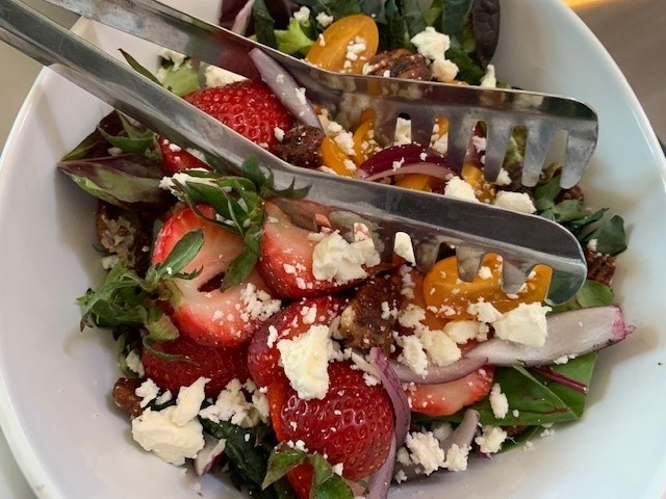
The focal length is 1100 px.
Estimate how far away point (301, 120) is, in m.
0.313
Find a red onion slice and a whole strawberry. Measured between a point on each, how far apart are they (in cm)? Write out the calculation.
Red onion slice: at (561, 338), depth ≈ 30.5 cm
Whole strawberry: at (338, 421), depth ≈ 28.1 cm
Offset across the image ≈ 6.5 cm
Depth offset = 30.5 − 28.1 = 2.4 cm
Distance = √(offset across the image² + depth offset²) = √(6.5² + 2.4²) = 6.9 cm
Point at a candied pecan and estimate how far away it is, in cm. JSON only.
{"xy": [372, 314], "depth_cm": 29.0}
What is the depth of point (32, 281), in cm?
29.2
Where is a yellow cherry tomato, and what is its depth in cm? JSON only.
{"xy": [479, 288], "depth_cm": 29.5}
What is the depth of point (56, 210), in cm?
30.2
